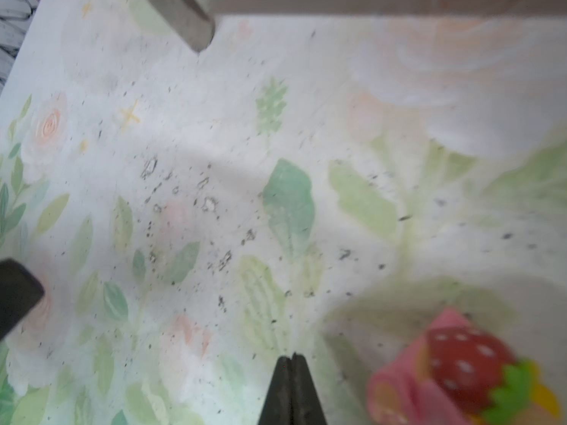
Query: I'm trying to figure out how much farther back point (375,85) is than point (524,123). Any idea?
Result: 3.1 cm
Query: I'm trying to figure out how much farther back point (140,158) is than point (461,79). Any idea?
Result: 9.2 cm
Query: I'm trying to figure out how much farther back point (211,389) is than point (540,85). Any idea?
Result: 3.5 cm
Query: Could you estimate how far point (298,340) is from the camera?
Result: 12.2 cm
